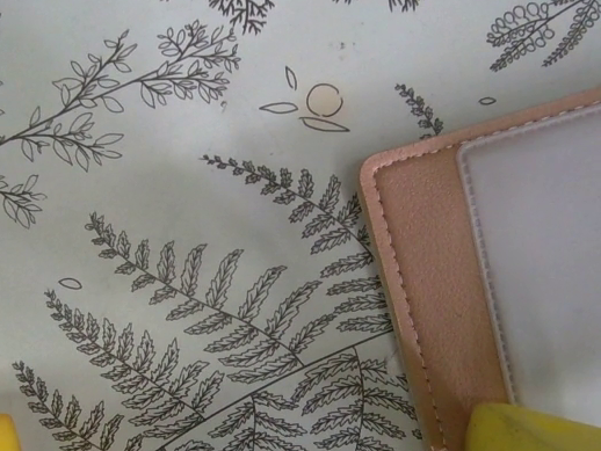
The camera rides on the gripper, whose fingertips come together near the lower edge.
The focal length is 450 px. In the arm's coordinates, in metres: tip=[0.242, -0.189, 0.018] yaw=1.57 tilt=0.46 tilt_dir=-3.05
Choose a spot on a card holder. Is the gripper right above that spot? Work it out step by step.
Card holder: pixel (427, 311)
Going straight down, the gripper lands at: (243, 422)
Offset right in the image ≈ 0.039 m
Offset up in the image ≈ 0.024 m
Image right, in the arm's axes = (cos(yaw), sin(yaw)) = (cos(1.57), sin(1.57)) = (0.001, 1.000)
Image up, in the arm's axes = (-sin(yaw), cos(yaw)) = (-1.000, 0.001)
Move = offset right × image right + offset up × image up = 0.039 × (0.001, 1.000) + 0.024 × (-1.000, 0.001) = (-0.024, 0.039) m
New position = tip + move = (0.242, -0.189) + (-0.024, 0.039) = (0.218, -0.150) m
Distance to move = √((-0.024)² + 0.039²) = 0.046 m
Lined up (within 0.02 m)? 0.046 ≥ 0.02, so no
